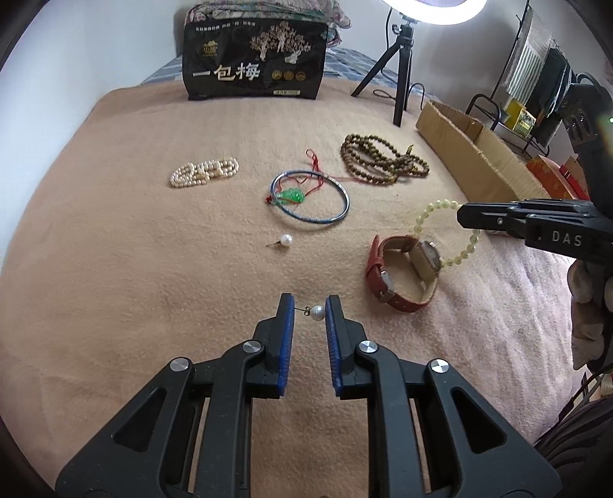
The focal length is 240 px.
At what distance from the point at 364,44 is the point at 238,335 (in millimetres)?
1841

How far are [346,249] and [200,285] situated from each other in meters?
0.111

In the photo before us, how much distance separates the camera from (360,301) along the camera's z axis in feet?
0.518

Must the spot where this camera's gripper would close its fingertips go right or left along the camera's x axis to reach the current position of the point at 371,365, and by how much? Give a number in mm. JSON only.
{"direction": "right", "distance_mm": 21}

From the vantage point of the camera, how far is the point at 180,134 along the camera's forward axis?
24.8cm

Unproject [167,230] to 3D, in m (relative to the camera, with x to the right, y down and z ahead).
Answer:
(-0.113, -0.009, 0.166)

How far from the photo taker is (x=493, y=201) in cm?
21.0

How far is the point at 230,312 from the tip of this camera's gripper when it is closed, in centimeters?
5.1

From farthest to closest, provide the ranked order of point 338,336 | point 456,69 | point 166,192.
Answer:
1. point 456,69
2. point 166,192
3. point 338,336

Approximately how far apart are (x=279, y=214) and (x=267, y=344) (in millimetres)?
129

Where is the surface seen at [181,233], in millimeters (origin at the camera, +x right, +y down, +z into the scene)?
(-98, -6, 166)

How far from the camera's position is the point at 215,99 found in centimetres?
32.5

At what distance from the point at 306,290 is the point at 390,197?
0.135 meters

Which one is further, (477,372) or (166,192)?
(166,192)

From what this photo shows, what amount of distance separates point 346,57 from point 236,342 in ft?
4.070

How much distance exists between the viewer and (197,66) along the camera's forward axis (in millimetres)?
271

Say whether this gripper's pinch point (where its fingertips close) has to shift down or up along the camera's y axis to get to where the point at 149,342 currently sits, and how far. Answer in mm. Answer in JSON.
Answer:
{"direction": "down", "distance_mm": 30}

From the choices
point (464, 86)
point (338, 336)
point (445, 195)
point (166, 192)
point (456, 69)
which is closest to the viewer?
point (338, 336)

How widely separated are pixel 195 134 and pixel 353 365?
0.973ft

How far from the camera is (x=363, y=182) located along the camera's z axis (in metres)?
0.235

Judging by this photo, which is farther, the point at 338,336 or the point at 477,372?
the point at 477,372

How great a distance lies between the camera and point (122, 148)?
0.726 feet

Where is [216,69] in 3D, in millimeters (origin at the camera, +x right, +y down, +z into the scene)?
(-147, -280, 286)

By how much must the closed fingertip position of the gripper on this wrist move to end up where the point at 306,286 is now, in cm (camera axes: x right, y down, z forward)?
(-0.1, -0.4, 2.8)

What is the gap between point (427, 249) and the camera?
0.553 ft

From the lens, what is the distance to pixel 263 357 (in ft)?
0.238

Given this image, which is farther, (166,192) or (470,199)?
(470,199)
